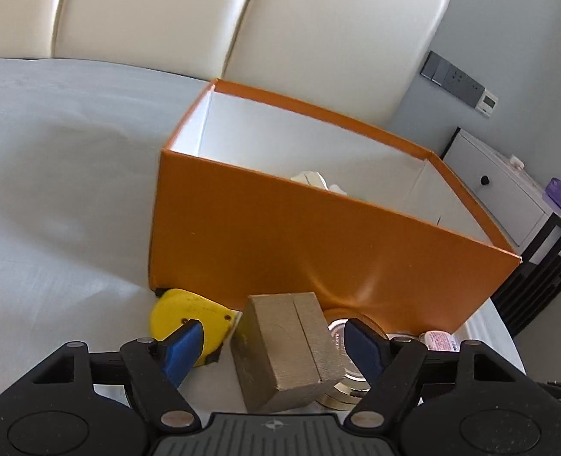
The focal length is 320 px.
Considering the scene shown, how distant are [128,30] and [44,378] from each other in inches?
30.71

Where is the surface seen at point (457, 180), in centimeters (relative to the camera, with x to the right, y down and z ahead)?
(20.3, -5.7, 32.9)

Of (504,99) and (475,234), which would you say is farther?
(504,99)

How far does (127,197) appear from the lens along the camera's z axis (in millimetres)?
297

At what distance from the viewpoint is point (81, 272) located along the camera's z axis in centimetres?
21.1

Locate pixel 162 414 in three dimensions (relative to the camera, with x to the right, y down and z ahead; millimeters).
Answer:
(-26, 41, 59)

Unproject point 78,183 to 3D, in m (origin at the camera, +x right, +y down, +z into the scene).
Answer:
(-0.208, -0.049, 0.286)

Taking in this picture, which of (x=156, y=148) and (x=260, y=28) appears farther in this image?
(x=260, y=28)

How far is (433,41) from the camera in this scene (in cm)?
74.5

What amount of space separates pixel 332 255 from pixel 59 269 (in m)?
0.204

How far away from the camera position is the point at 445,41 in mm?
744

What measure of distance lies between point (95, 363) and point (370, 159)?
37.5 centimetres

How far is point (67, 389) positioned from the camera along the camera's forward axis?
0.058 m

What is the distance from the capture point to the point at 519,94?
84.4 cm

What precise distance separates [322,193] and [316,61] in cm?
64.1

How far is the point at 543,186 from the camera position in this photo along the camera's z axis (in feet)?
2.934

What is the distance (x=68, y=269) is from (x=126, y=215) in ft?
0.274

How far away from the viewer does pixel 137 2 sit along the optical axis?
547mm

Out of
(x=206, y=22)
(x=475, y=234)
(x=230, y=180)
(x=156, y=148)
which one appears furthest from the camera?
(x=206, y=22)

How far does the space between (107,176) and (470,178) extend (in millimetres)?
905

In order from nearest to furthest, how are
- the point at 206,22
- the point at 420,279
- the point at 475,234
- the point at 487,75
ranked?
the point at 420,279 < the point at 475,234 < the point at 206,22 < the point at 487,75

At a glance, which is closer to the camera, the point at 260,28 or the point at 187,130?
the point at 187,130

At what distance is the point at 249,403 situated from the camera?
0.565 feet
